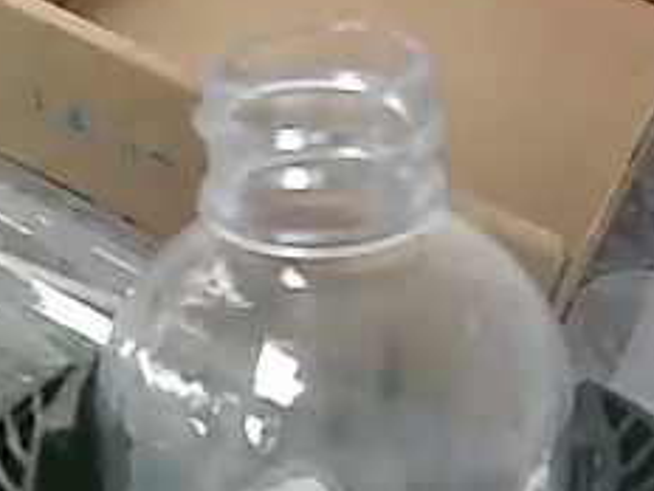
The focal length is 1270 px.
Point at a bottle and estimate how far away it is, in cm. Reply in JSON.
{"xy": [331, 328], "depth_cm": 11.6}
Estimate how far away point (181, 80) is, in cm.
24.3
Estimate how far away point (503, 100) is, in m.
0.33
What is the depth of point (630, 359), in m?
0.26
